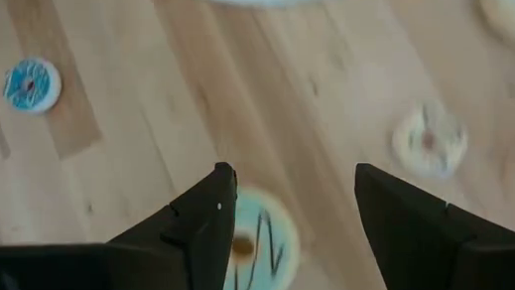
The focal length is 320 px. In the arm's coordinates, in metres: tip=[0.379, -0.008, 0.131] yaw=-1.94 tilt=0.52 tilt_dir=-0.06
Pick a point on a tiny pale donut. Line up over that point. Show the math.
Tiny pale donut: at (429, 138)
Where the gripper would land: (311, 168)
Offset right in the picture ~ 0.081 m
Offset up in the picture ~ 0.022 m
Picture right, in the arm's axes = (cos(yaw), sin(yaw)) = (cos(-1.94), sin(-1.94)) = (-0.361, -0.933)
Picture up, in the arm's axes = (-sin(yaw), cos(yaw)) = (0.933, -0.361)
Move = offset right * picture right + offset up * picture up = 0.081 * (-0.361, -0.933) + 0.022 * (0.933, -0.361) = (-0.009, -0.084) m
Goal = tip + move = (0.379, -0.008) + (-0.009, -0.084) = (0.370, -0.092) m
Length of the move = sqrt((-0.009)**2 + (-0.084)**2) = 0.084 m
Already lined up (within 0.02 m)? 0.084 >= 0.02, so no
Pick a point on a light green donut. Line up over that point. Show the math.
Light green donut: at (257, 243)
Where the gripper would land: (311, 168)
Offset right in the picture ~ -0.038 m
Offset up in the picture ~ -0.050 m
Picture right, in the arm's axes = (cos(yaw), sin(yaw)) = (cos(-1.94), sin(-1.94)) = (-0.361, -0.933)
Picture up, in the arm's axes = (-sin(yaw), cos(yaw)) = (0.933, -0.361)
Move = offset right * picture right + offset up * picture up = -0.038 * (-0.361, -0.933) + (-0.050) * (0.933, -0.361) = (-0.033, 0.054) m
Goal = tip + move = (0.379, -0.008) + (-0.033, 0.054) = (0.346, 0.046) m
Length of the move = sqrt((-0.033)**2 + 0.054**2) = 0.063 m
Already lined up (within 0.02 m)? 0.063 >= 0.02, so no
